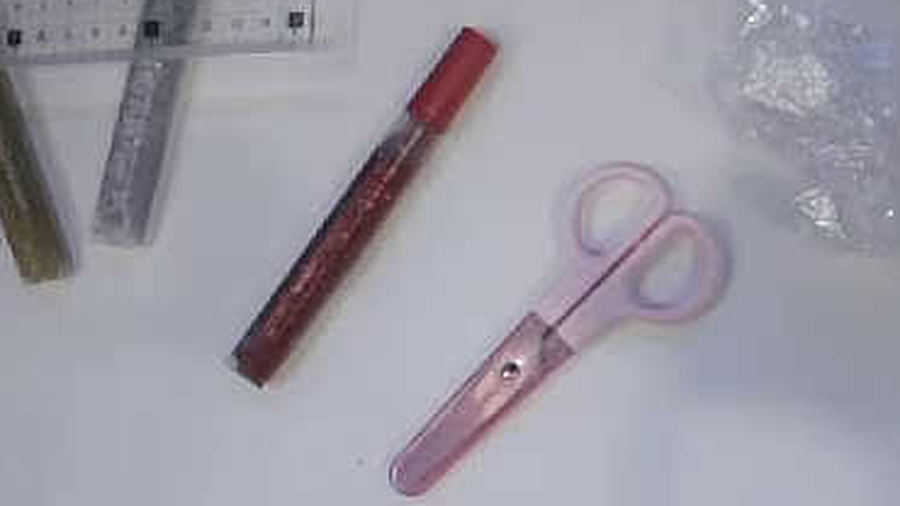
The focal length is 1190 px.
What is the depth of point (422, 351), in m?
0.37
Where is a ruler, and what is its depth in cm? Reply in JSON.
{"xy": [254, 6], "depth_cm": 38.8}
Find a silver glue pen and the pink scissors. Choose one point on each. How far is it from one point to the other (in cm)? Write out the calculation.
Silver glue pen: pixel (139, 137), depth ≈ 39.2 cm
Pink scissors: pixel (599, 290), depth ≈ 35.7 cm
Difference across the image ≈ 15.9 cm
Depth difference = 39.2 - 35.7 = 3.5 cm
Distance = √(difference across the image² + depth difference²) = √(15.9² + 3.5²) = 16.3 cm
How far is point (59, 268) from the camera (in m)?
0.40
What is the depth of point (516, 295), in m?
0.37
